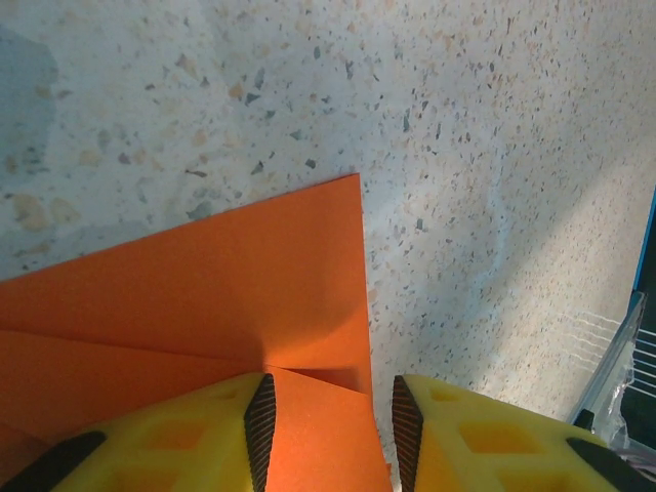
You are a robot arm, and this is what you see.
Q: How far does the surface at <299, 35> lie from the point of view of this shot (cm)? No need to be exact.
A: 8cm from the camera.
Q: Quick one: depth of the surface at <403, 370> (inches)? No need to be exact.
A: 5in, roughly.
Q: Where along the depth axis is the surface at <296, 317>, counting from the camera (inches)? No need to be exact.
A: 4in.
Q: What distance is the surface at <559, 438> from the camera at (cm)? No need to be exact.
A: The camera is 6cm from the surface at <559, 438>.
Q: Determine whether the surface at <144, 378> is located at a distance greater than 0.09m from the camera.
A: No.
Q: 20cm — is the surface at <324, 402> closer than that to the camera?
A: Yes.
